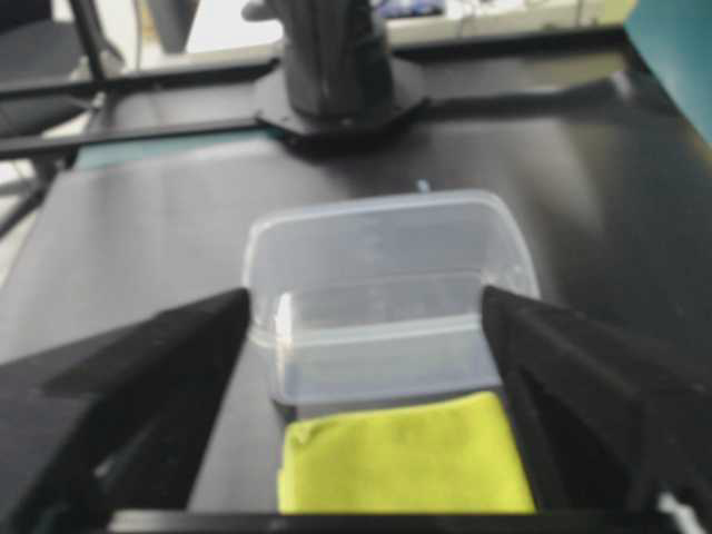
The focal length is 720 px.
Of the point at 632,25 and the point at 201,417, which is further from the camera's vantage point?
the point at 632,25

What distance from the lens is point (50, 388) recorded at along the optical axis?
89mm

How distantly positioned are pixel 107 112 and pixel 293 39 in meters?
0.28

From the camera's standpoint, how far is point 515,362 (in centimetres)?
13.4

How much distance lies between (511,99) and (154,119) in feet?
1.34

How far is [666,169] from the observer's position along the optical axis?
0.67 metres

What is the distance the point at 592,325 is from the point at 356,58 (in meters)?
0.65

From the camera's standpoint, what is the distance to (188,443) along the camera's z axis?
12.5 cm

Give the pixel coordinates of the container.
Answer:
[384,289]

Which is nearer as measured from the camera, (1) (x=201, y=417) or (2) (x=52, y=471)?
(2) (x=52, y=471)

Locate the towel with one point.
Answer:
[406, 461]

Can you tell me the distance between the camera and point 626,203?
639 millimetres

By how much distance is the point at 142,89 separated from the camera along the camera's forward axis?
0.91 metres

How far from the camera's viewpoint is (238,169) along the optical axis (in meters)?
0.73

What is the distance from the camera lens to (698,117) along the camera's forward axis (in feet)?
2.44

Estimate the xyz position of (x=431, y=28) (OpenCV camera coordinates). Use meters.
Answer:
(0.122, -0.383, 1.112)

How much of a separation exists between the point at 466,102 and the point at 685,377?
28.98 inches

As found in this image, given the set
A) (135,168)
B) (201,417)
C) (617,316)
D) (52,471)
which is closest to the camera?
(52,471)

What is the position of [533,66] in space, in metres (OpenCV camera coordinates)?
(0.218, -0.253, 0.865)
